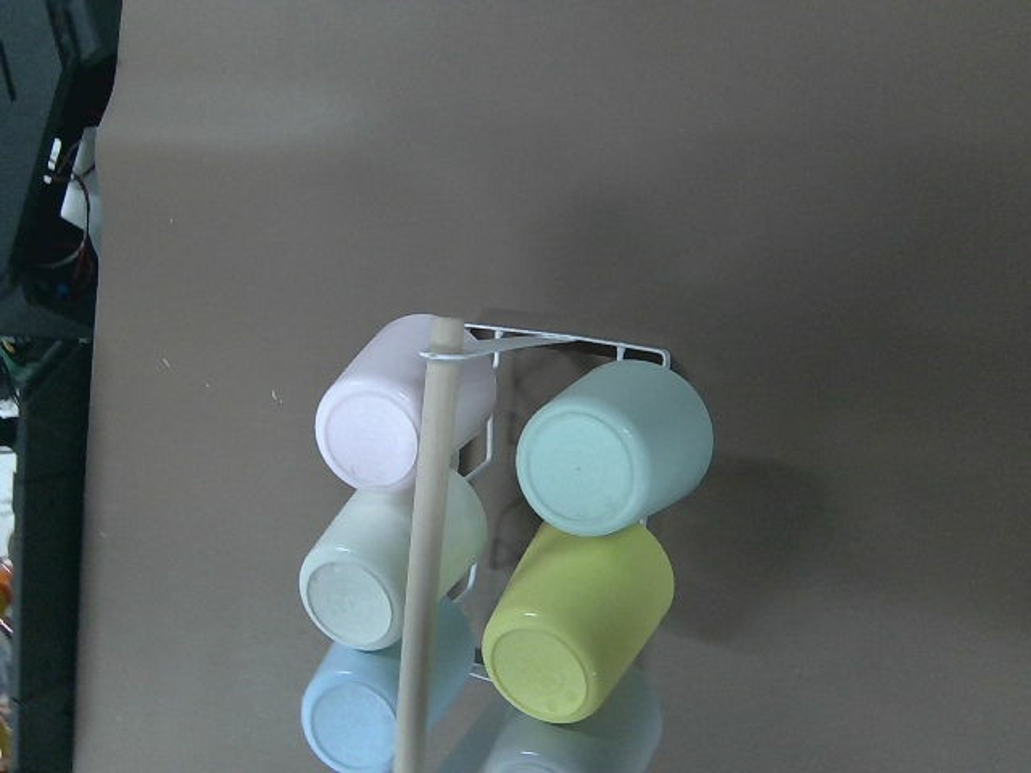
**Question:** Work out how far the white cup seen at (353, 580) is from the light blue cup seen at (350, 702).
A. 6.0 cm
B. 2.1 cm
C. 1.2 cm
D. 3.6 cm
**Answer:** A

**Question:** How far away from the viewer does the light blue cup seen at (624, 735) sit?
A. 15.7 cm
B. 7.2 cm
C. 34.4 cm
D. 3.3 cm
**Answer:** C

